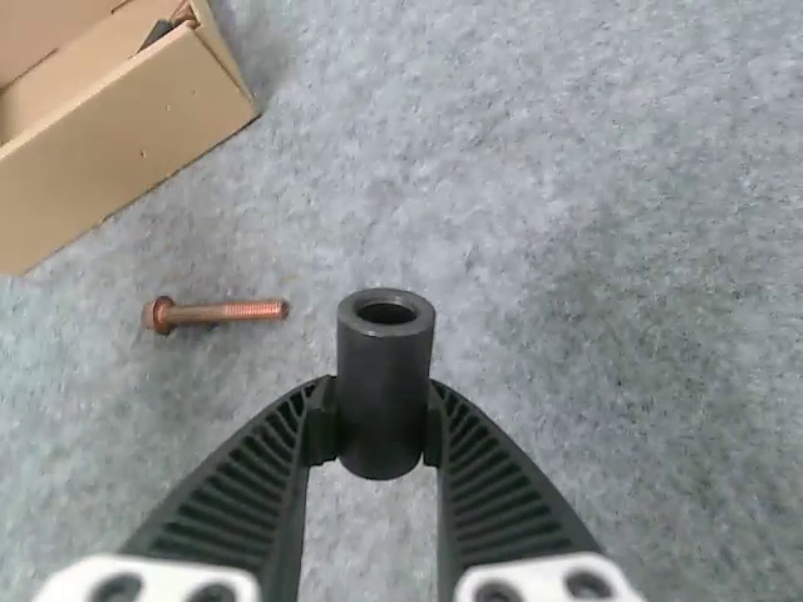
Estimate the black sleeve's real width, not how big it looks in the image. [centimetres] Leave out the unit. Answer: 2.0
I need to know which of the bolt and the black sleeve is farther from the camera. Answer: bolt
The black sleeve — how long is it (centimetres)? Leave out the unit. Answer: 4.2
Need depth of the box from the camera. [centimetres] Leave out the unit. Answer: 30.6
